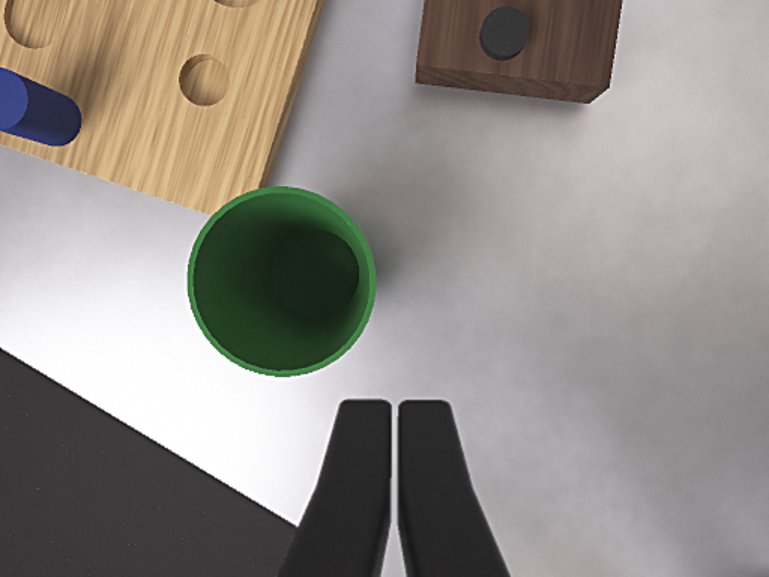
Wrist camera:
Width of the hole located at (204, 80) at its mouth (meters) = 0.03
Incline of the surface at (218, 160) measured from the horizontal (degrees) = 0
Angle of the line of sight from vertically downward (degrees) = 4
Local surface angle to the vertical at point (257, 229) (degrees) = 7
